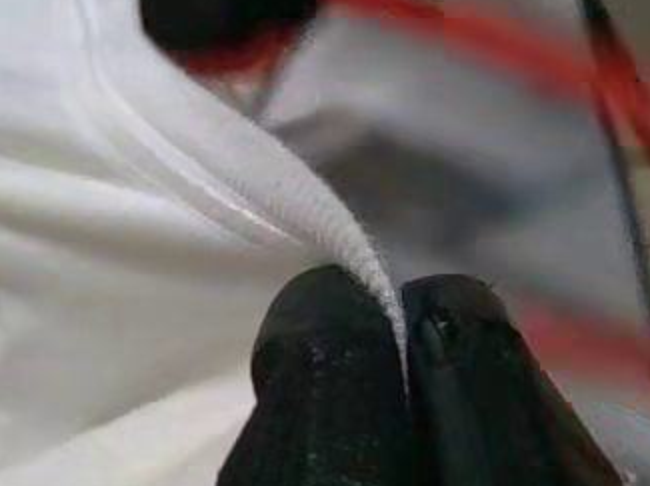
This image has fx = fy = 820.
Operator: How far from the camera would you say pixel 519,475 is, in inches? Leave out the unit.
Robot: 2.4
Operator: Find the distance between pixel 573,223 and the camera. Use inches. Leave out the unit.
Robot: 8.8
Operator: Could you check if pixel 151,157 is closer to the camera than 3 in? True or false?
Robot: False.
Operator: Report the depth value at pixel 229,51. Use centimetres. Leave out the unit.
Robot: 18.3
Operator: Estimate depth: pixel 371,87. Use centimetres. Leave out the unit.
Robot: 28.4
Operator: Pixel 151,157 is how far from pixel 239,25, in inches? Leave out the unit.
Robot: 2.5
